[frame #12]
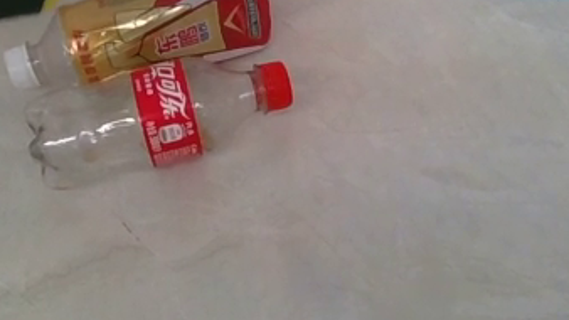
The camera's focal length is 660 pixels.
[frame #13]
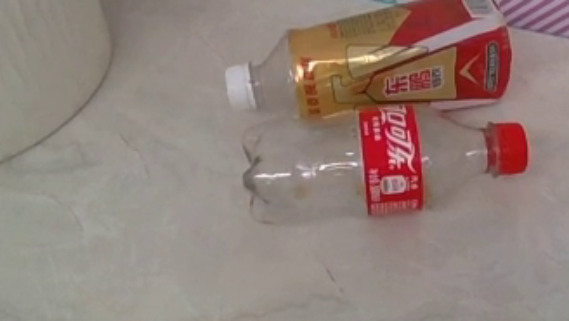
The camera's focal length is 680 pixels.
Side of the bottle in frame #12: left.
